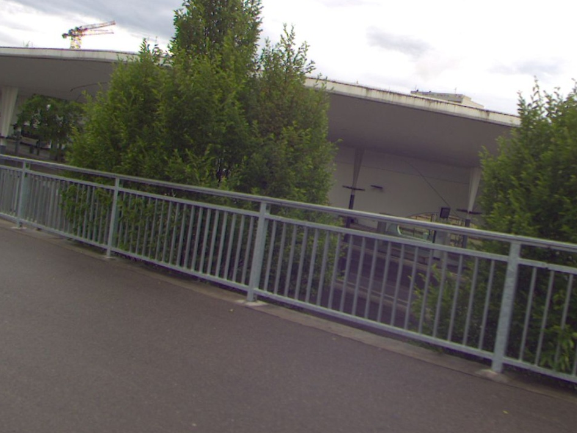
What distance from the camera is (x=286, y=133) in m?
6.88

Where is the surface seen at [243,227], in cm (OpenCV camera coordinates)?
(-44, 10, 614)

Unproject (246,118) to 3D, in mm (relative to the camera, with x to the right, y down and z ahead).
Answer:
(-486, -1126, 7296)

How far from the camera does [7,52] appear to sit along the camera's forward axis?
2245cm

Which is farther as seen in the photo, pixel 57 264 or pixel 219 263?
pixel 57 264

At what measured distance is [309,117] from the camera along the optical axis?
773 centimetres

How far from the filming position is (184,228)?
6.67 meters

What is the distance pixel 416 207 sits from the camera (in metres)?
52.1

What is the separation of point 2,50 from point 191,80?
1868 cm

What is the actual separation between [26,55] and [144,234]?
16730 millimetres

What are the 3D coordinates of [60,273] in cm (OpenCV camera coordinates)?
(-235, 57, 661)

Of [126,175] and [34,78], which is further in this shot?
[34,78]

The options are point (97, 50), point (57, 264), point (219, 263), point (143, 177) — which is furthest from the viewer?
point (97, 50)

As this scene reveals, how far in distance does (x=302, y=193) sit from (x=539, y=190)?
3128mm

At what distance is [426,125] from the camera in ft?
55.0

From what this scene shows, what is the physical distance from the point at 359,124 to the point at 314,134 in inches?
399

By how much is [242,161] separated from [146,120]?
126 centimetres

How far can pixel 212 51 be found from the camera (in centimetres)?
759

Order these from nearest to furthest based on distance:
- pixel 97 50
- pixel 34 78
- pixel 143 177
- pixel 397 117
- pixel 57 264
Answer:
pixel 57 264
pixel 143 177
pixel 397 117
pixel 97 50
pixel 34 78

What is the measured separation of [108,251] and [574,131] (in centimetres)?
550

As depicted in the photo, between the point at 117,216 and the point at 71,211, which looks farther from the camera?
the point at 71,211

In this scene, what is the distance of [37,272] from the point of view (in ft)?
21.6

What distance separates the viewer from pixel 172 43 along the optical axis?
786 cm
